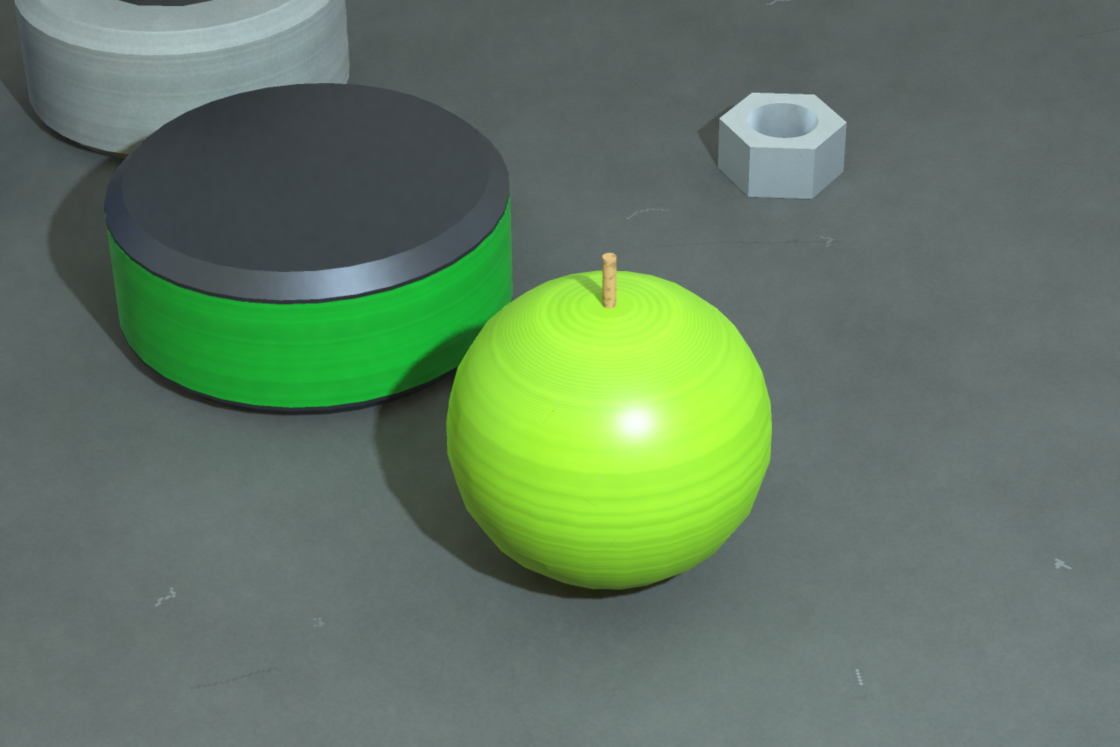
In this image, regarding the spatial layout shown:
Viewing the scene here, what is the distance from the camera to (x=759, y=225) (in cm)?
56.4

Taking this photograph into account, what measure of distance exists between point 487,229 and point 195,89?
10.5cm

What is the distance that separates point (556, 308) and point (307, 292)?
67 mm

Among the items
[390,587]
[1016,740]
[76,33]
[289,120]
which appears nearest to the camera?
[1016,740]

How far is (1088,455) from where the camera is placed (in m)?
0.49

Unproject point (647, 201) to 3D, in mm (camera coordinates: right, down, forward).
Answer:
(20, -40, 573)

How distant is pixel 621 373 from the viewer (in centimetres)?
42.8

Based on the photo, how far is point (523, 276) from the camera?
54.7 cm

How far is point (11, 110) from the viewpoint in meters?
0.61

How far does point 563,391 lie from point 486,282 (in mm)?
86

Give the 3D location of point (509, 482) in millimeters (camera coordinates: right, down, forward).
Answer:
(-9, 19, 433)

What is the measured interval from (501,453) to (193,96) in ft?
0.59

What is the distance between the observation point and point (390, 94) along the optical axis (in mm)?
544

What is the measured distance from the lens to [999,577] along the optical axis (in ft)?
1.51

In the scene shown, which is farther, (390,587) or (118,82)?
(118,82)

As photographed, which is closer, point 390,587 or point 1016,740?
point 1016,740

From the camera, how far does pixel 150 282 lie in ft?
1.63
